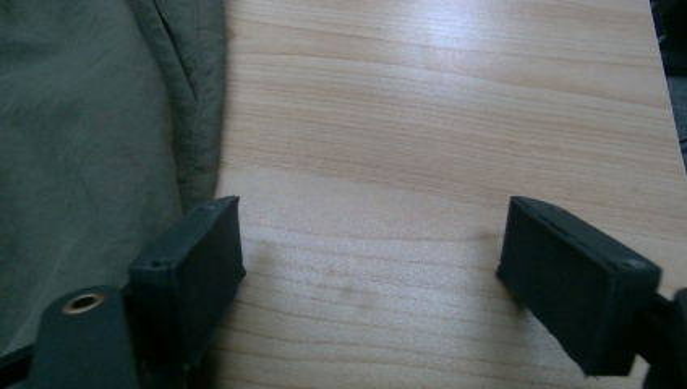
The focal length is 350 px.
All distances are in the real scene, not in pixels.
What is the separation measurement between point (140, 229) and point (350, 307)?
6.0cm

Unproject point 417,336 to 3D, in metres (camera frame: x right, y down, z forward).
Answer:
(0.021, 0.039, 0.097)

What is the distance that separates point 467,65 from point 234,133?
94 millimetres

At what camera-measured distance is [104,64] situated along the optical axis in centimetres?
10.6

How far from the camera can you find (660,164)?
0.118 metres

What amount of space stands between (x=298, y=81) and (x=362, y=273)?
0.080m

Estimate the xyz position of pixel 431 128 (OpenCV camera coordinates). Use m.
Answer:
(0.032, -0.023, 0.126)

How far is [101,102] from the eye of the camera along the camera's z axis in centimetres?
9.8

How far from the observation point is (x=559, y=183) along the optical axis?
0.381 feet

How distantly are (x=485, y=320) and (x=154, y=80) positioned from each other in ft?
0.434

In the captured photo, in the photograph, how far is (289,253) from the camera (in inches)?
4.28

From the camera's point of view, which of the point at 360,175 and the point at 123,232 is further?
the point at 360,175

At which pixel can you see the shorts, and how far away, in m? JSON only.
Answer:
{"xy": [89, 146], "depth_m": 0.095}

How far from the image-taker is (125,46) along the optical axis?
0.376 ft

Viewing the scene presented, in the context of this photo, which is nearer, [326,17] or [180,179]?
[180,179]

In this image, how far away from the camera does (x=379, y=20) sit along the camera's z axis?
0.152 meters

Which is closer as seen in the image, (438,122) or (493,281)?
(493,281)

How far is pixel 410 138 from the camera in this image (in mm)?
125
